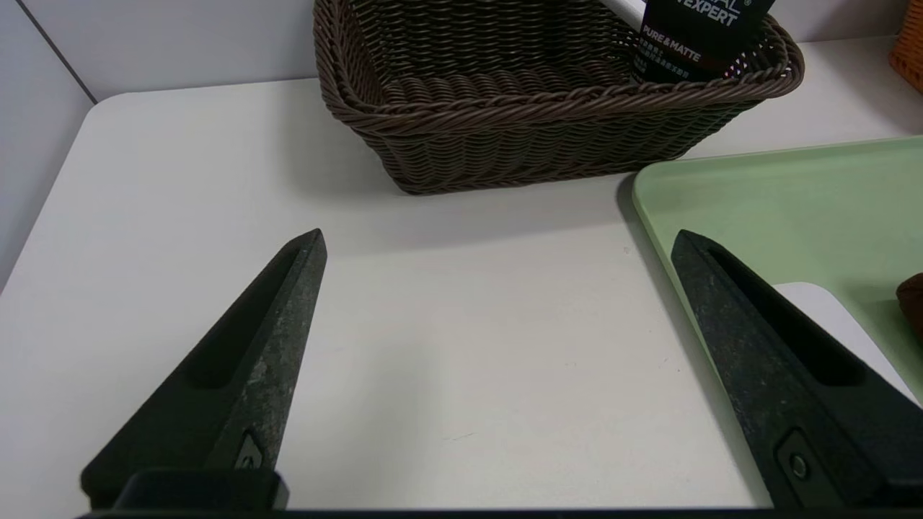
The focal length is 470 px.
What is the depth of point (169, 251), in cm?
31.5
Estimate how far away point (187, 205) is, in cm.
33.8
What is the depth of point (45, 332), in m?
0.280
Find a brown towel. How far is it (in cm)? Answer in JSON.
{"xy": [911, 287], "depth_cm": 27.5}
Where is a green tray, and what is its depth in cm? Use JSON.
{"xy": [812, 211], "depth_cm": 33.6}
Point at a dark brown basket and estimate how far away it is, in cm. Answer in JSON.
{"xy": [476, 85], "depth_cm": 40.6}
